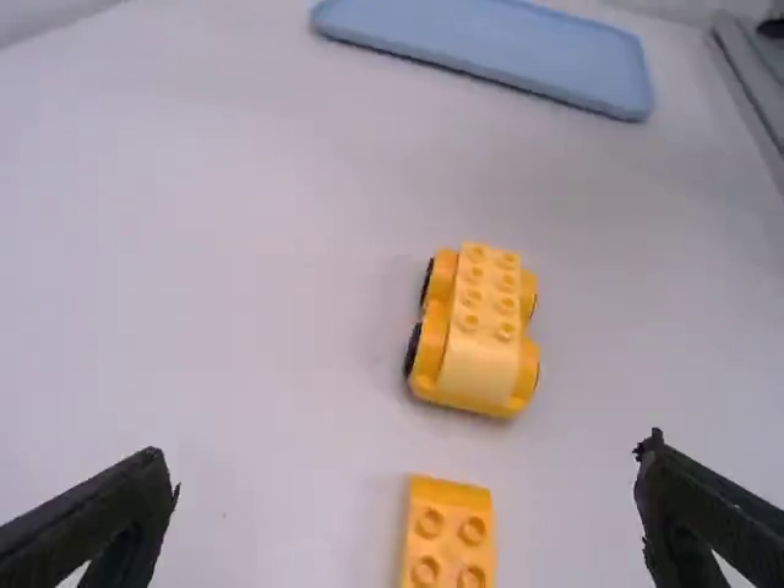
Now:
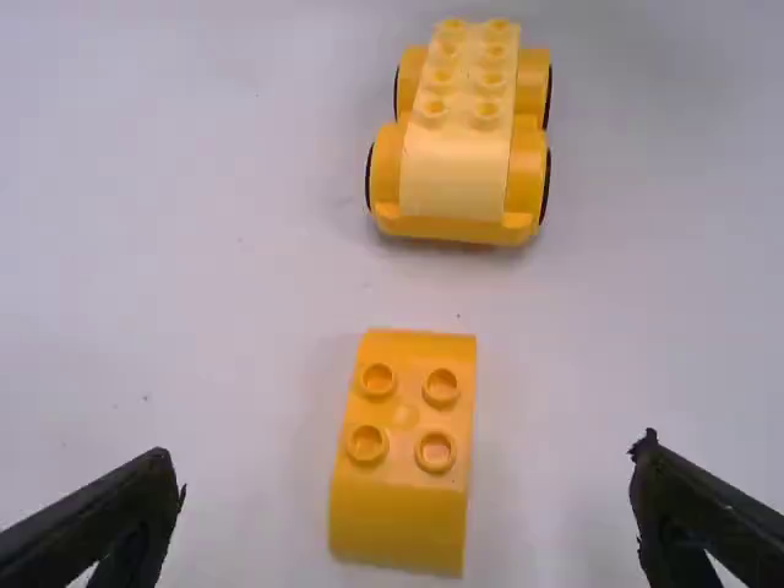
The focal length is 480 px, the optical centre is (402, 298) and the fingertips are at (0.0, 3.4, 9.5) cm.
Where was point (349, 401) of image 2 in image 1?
[409, 536]
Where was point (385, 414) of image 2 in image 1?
[436, 549]
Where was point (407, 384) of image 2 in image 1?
[450, 526]
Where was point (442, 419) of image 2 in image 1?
[475, 555]
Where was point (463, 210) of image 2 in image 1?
[482, 393]
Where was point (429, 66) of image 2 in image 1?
[462, 282]
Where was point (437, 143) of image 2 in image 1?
[472, 346]
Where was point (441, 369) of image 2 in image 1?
[474, 517]
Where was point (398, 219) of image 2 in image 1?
[432, 390]
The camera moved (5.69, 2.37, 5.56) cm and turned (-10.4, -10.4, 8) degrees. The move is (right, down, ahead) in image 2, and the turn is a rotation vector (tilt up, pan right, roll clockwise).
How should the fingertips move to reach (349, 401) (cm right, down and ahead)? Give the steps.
In image 1: (409, 536)
Lens distortion: small
Without the rotation = (409, 536) rotated by (10.4, 10.4, -8) degrees = (520, 431)
Parallax in x = 520 − 349 = 171 px
Pixels from centre = 520 − 402 = 118 px
Depth = (focal length × move right − pixels from centre × move ahead) / parallax = (480 × 5.69 − 118 × 5.56) / 171 = (2731.2 − 656.08) / 171 = 2075.12 / 171 = 12.1 cm
Right of the camera = (x − centre x) × depth / focal length = (349 − 402) × 12.1 / 480 = -1.3 cm
Down from the camera = (y − centre y) × depth / focal length = (401 − 298) × 12.1 / 480 = 2.6 cm
Offset = (right, down, depth) − fingertips = (-1.3, 2.6, 12.1) − (0.0, 3.4, 9.5) = (-1.3, -0.8, 2.6) cm
Would closing now pinch that exact spot? no
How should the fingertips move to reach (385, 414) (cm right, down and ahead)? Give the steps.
In image 1: (436, 549)
Lens distortion: small
Without the rotation = (436, 549) rotated by (10.4, 10.4, -8) degrees = (548, 441)
Parallax in x = 548 − 385 = 163 px
Pixels from centre = 548 − 402 = 146 px
Depth = (focal length × move right − pixels from centre × move ahead) / parallax = (480 × 5.69 − 146 × 5.56) / 163 = (2731.2 − 811.76) / 163 = 1919.44 / 163 = 11.8 cm
Right of the camera = (x − centre x) × depth / focal length = (385 − 402) × 11.8 / 480 = -0.4 cm
Down from the camera = (y − centre y) × depth / focal length = (414 − 298) × 11.8 / 480 = 2.9 cm
Offset = (right, down, depth) − fingertips = (-0.4, 2.9, 11.8) − (0.0, 3.4, 9.5) = (-0.4, -0.5, 2.3) cm
Would closing now pinch that exact spot? no
